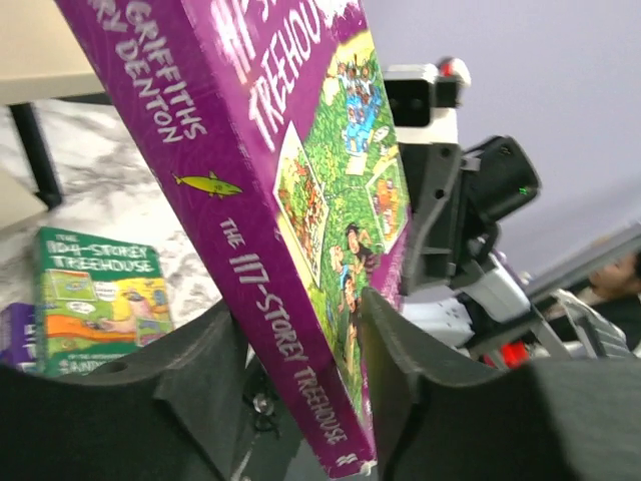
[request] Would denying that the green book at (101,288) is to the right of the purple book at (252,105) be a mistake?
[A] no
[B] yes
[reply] [A] no
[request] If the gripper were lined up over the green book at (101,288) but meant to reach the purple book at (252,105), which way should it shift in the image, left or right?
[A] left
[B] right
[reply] [B] right
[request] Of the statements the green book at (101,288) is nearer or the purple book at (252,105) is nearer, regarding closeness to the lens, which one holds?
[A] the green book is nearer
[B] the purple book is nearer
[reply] [B] the purple book is nearer
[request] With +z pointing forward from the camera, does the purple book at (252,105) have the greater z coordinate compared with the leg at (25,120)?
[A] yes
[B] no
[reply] [B] no
